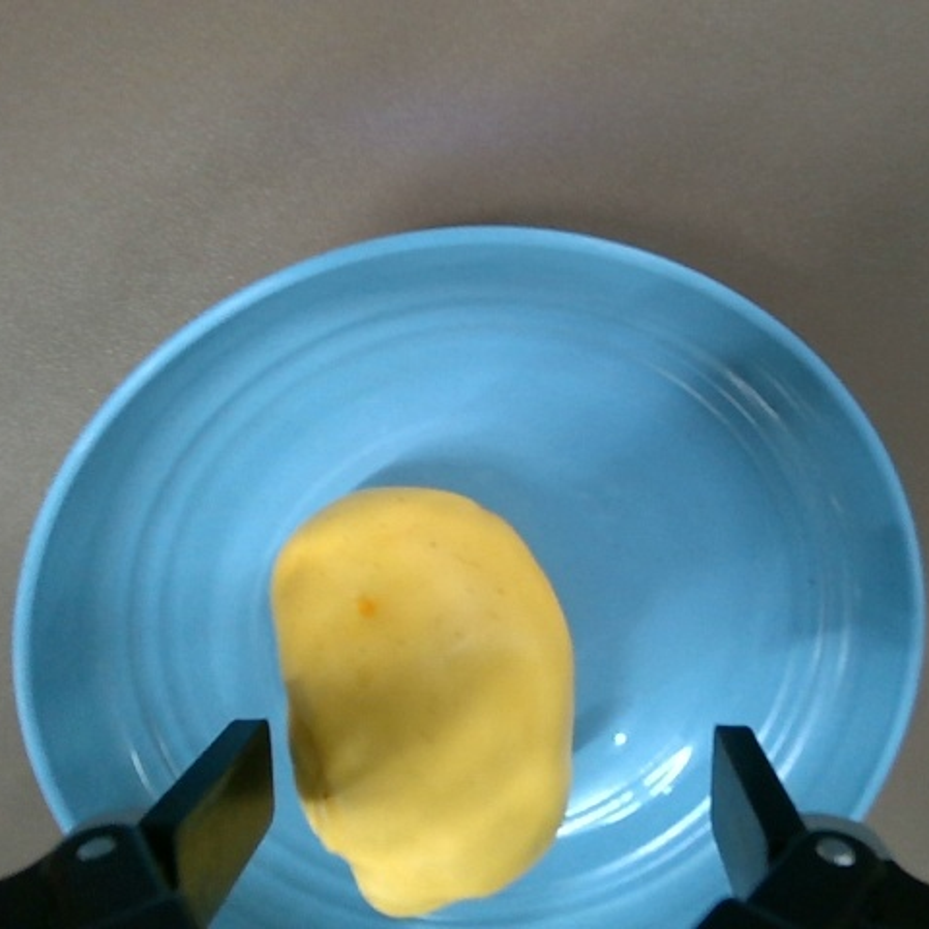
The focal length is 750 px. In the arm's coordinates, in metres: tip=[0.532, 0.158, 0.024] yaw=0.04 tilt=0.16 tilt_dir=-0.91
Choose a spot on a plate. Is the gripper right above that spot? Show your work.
Plate: at (695, 482)
Where the gripper would land: (499, 740)
Offset right in the picture ≈ 0.047 m
Offset up in the picture ≈ 0.052 m
Picture right, in the arm's axes = (cos(yaw), sin(yaw)) = (cos(0.04), sin(0.04)) = (0.999, 0.040)
Picture up, in the arm's axes = (-sin(yaw), cos(yaw)) = (-0.040, 0.999)
Move = offset right · picture right + offset up · picture up = 0.047 · (0.999, 0.040) + 0.052 · (-0.040, 0.999) = (0.045, 0.054) m
Target = tip + move = (0.532, 0.158) + (0.045, 0.054) = (0.577, 0.212) m
Length of the move = √(0.045² + 0.054²) = 0.070 m
Lined up (within 0.02 m)? 0.070 ≥ 0.02, so no
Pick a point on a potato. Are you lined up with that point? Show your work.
Potato: at (424, 649)
Where the gripper would land: (499, 740)
Offset right in the picture ≈ -0.013 m
Offset up in the picture ≈ 0.034 m
Picture right, in the arm's axes = (cos(yaw), sin(yaw)) = (cos(0.04), sin(0.04)) = (0.999, 0.040)
Picture up, in the arm's axes = (-sin(yaw), cos(yaw)) = (-0.040, 0.999)
Move = offset right · picture right + offset up · picture up = -0.013 · (0.999, 0.040) + 0.034 · (-0.040, 0.999) = (-0.014, 0.033) m
Target = tip + move = (0.532, 0.158) + (-0.014, 0.033) = (0.518, 0.191) m
Length of the move = √((-0.014)² + 0.033²) = 0.036 m
Lined up (within 0.02 m)? 0.036 ≥ 0.02, so no
